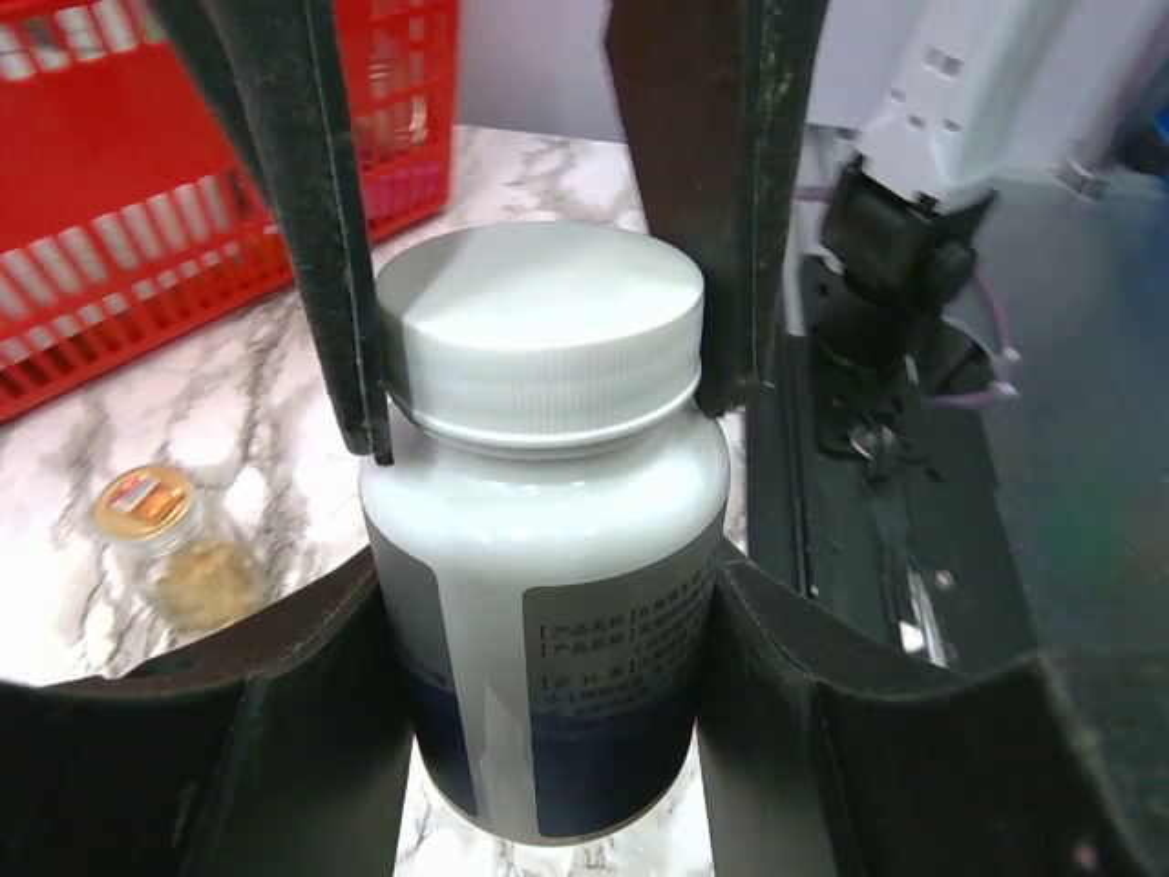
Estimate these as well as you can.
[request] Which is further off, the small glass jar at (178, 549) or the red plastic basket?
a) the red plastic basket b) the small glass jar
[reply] a) the red plastic basket
